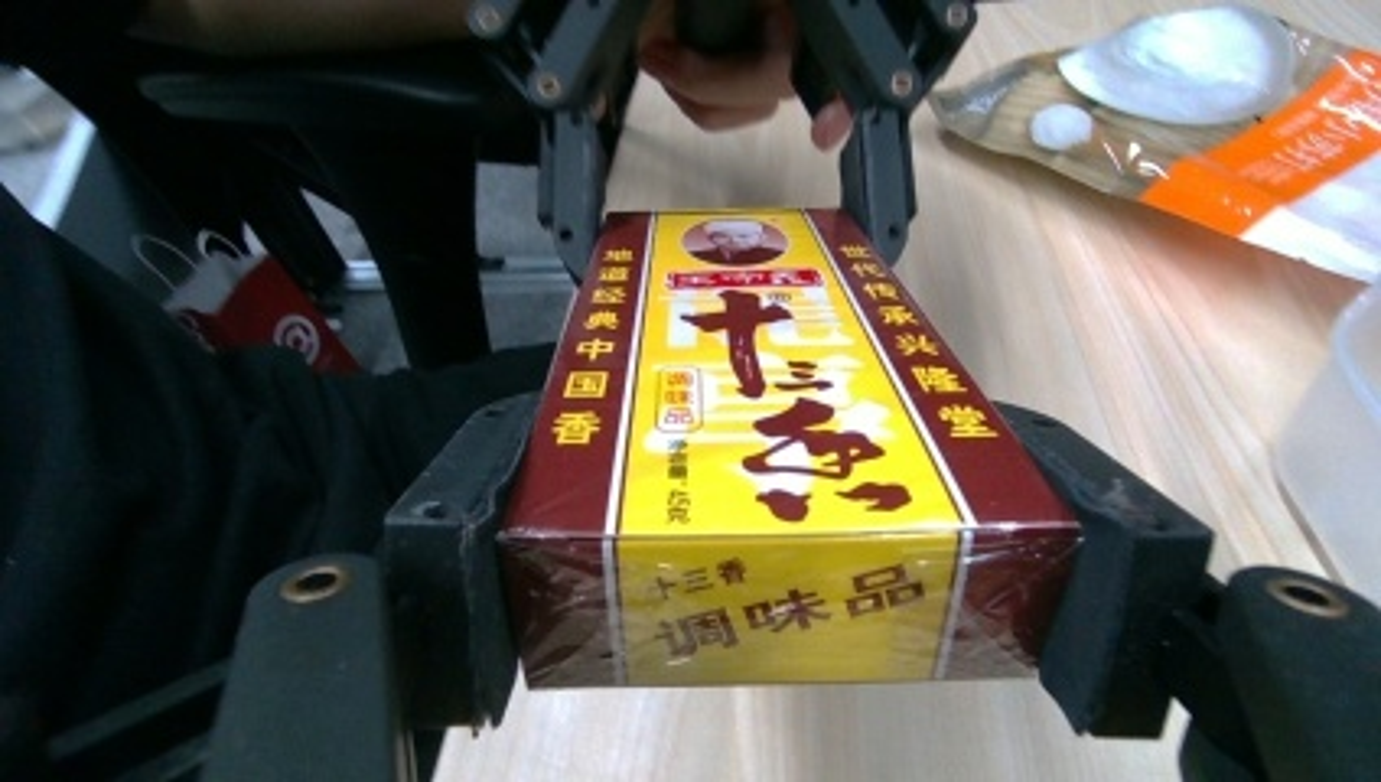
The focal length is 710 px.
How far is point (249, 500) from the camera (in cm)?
25.8
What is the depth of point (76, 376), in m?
0.228
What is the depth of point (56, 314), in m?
0.238
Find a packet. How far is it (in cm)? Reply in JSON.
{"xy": [1206, 115], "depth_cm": 28.5}
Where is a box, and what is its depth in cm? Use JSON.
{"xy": [789, 522], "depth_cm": 6.8}
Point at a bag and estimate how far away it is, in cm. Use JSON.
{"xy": [236, 301], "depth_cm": 95.1}
